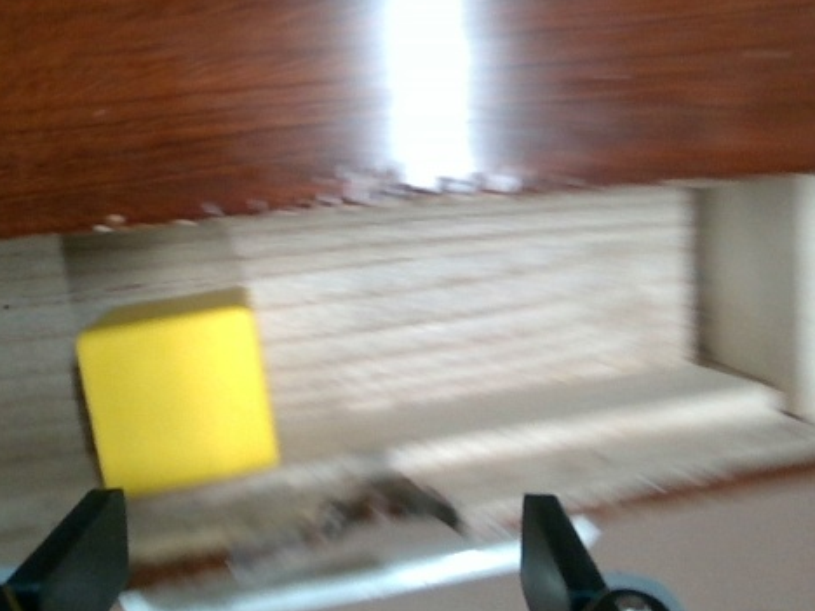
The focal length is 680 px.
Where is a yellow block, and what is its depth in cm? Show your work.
Position in the image: (171, 368)
Edge pixels: (89, 409), (263, 375)
Size in the image = sqrt((263 - 89)^2 + (409 - 375)^2) = 177 px
Real size: about 4.9 cm
Depth = focal length * real size / size in the image = 680 * 4.9 / 177 = 18.8 cm
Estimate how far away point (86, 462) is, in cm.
22.9
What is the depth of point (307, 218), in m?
0.240
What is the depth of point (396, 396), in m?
0.253
